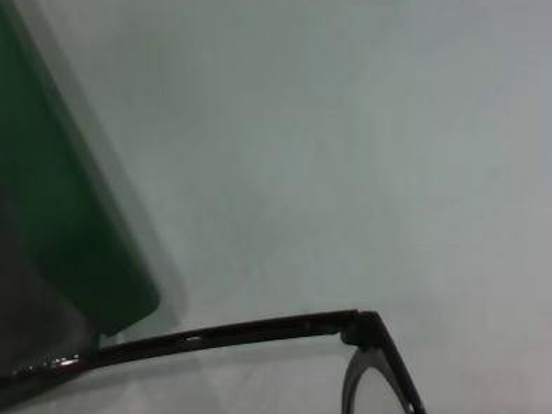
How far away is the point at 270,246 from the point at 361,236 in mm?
33

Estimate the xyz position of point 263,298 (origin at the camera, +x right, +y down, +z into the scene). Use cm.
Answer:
(-0.4, 2.9, 27.5)

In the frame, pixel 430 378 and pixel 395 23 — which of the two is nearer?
pixel 430 378

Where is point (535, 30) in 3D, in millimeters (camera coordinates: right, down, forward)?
(109, -74, 359)

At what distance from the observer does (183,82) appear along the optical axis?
1.017ft

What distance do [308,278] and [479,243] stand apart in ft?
0.213

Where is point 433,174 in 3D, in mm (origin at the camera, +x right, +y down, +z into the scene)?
(57, -12, 313)

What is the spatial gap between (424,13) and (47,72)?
0.510ft

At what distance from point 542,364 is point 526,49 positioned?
0.135 metres

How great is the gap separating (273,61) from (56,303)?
4.96 inches

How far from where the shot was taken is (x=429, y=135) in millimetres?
321

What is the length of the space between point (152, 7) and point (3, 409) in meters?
0.160

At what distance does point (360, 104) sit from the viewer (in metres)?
0.322

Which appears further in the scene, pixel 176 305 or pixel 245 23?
pixel 245 23

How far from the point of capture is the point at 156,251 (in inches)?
10.82

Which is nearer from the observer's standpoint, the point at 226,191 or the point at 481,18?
the point at 226,191

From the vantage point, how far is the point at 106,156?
11.37 inches

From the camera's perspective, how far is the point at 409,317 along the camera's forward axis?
11.13 inches

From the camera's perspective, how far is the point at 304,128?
1.022ft

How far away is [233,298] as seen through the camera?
0.273 metres

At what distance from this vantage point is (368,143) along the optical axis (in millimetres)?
314
